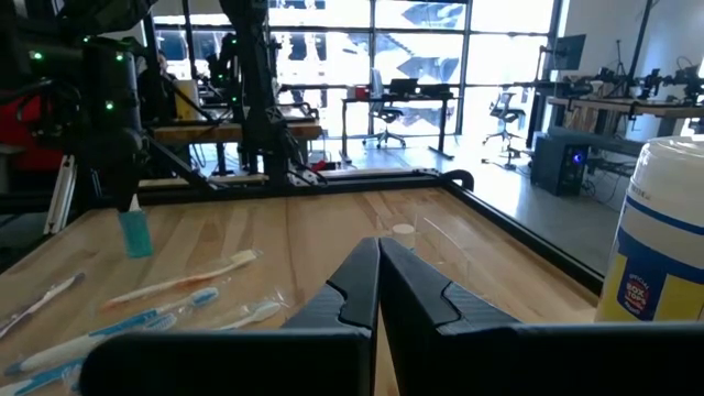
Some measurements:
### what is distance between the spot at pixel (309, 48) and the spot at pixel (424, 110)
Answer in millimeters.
1612 millimeters.

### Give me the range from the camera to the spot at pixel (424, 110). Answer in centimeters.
458.6 centimeters.

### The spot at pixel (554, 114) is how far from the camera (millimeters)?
3641 millimeters.

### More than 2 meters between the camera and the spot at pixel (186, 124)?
No.

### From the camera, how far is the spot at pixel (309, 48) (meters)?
4.229 meters.

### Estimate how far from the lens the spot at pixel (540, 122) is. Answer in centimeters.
395.0 centimeters.

